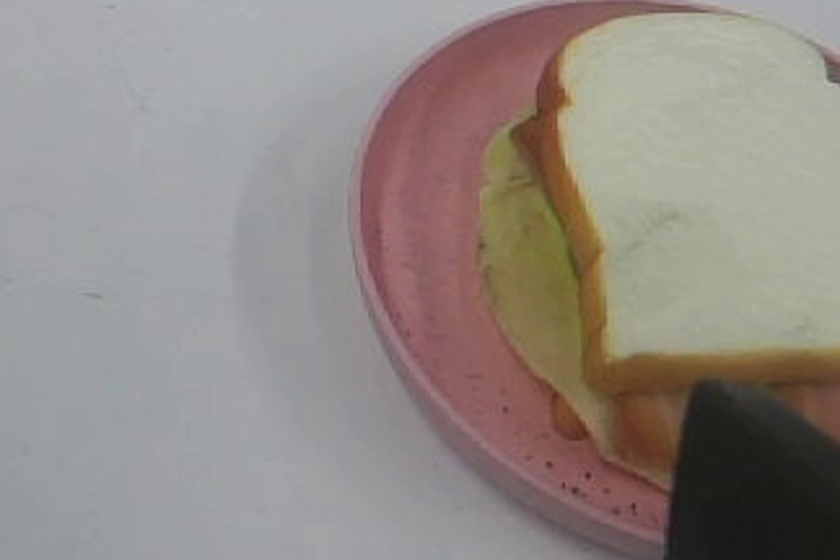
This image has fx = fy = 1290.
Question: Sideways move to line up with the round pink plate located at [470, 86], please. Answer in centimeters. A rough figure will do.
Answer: right by 7 cm

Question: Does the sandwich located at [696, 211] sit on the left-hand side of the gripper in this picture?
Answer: no

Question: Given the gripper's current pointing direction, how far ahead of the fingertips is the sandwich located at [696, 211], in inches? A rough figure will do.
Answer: approximately 10 in

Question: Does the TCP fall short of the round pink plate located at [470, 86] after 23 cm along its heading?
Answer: yes

